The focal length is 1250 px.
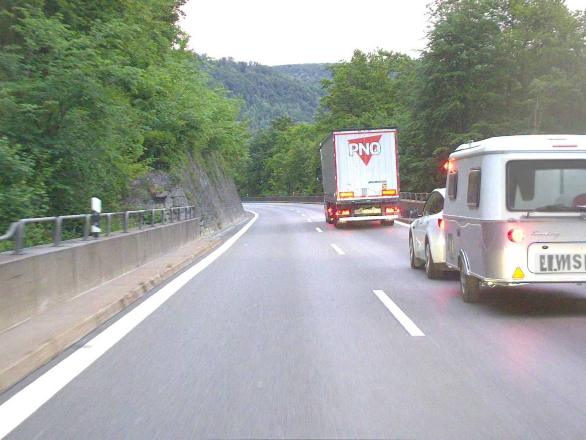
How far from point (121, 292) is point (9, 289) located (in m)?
5.35

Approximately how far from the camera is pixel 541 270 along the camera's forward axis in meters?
14.3

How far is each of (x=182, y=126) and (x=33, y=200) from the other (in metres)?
19.3

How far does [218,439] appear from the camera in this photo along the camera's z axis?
794 cm

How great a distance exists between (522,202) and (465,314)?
2177 mm

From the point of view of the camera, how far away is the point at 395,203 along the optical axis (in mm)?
49315

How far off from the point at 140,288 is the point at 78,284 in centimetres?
231

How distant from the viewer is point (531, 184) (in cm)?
1436

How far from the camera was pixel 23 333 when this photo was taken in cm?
1291

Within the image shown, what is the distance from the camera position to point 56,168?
3428 centimetres

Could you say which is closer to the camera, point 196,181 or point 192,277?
point 192,277

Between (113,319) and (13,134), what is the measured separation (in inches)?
826

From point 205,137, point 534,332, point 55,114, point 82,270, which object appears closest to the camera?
point 534,332

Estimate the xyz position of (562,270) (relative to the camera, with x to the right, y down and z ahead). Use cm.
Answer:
(307, 57, 1428)

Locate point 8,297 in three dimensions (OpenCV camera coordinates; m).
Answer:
(-2.89, 0.79, 12.77)

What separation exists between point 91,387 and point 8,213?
23127 mm

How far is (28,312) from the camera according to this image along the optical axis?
13.7m

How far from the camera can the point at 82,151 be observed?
35.3 m

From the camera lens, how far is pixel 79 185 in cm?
3464

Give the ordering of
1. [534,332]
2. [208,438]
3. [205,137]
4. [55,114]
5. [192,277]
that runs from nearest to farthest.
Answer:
[208,438]
[534,332]
[192,277]
[55,114]
[205,137]

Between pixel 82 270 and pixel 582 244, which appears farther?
pixel 82 270

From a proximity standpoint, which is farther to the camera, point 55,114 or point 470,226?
point 55,114

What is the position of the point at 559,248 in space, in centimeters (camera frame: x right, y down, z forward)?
(303, 32, 1426)
